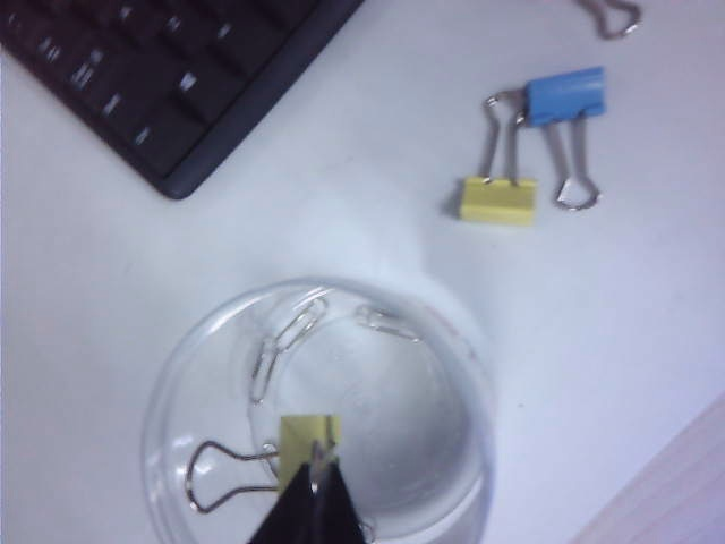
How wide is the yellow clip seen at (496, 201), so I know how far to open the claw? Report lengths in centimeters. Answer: About 1.7cm
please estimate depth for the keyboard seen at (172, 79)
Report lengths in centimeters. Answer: About 20.1cm
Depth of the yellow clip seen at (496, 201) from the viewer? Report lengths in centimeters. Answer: About 18.6cm
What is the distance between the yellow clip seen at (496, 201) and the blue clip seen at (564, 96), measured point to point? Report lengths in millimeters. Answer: About 43mm
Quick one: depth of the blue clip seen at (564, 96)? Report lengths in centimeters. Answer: About 18.3cm
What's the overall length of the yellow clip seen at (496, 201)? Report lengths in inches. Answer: About 1.0in
